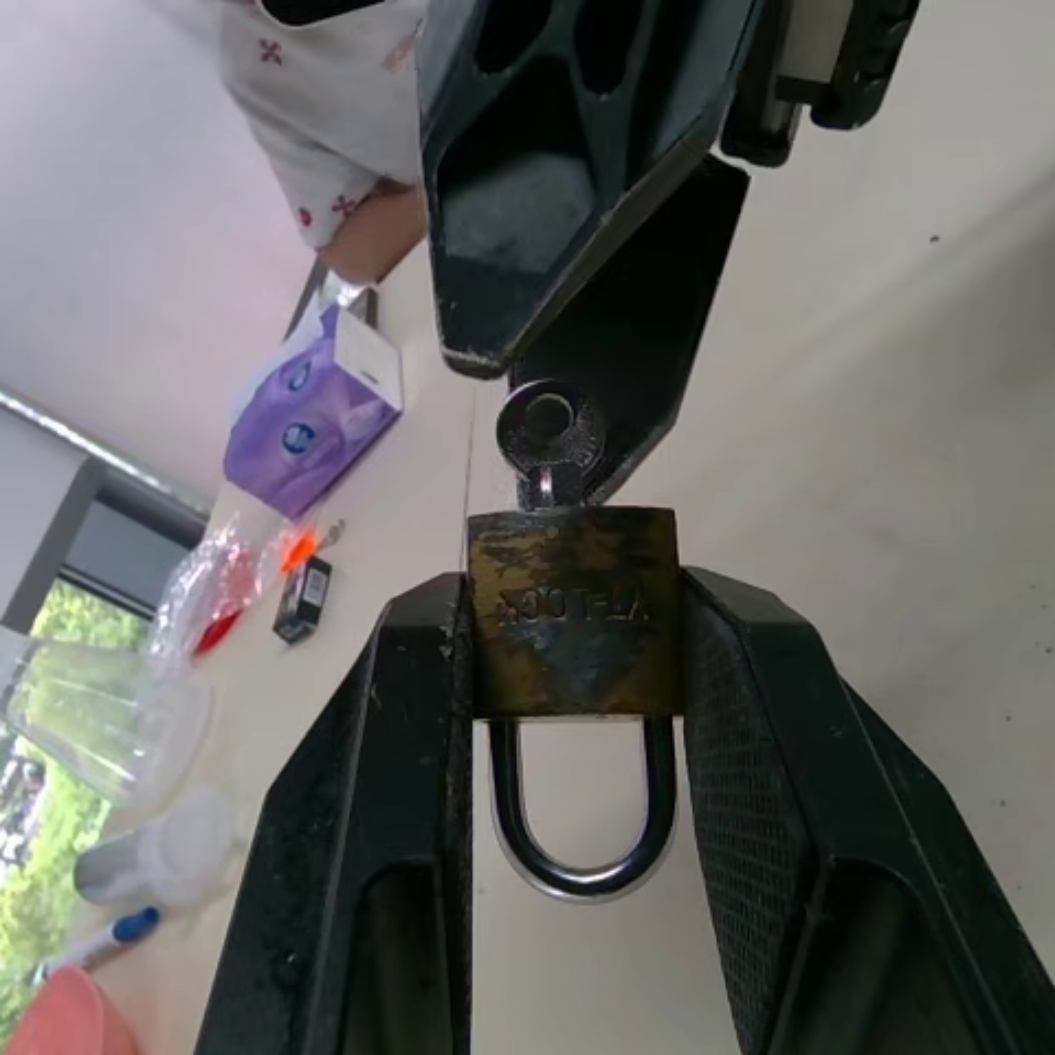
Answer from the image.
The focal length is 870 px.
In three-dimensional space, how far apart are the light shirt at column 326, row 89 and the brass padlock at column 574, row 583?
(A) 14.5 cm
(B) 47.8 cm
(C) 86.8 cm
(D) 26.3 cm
C

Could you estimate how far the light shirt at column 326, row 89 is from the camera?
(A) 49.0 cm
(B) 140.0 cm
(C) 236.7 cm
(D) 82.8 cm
D

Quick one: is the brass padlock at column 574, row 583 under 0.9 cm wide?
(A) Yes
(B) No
B

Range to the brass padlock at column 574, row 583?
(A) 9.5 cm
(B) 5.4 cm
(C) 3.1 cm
A

